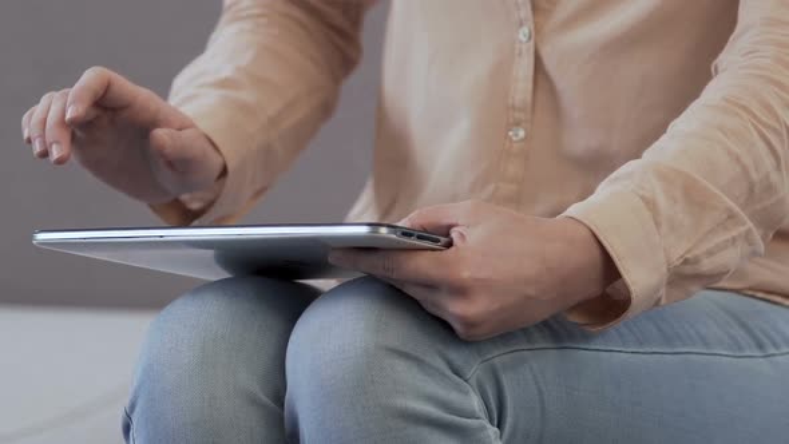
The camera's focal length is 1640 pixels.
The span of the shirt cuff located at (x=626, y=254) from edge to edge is 7.7 cm.
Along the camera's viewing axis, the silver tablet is 97.9 cm out.
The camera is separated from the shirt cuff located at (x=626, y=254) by 97.1 cm.
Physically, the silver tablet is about 24.7 cm in length.
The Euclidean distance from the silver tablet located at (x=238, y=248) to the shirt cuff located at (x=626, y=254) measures 23.1 cm.
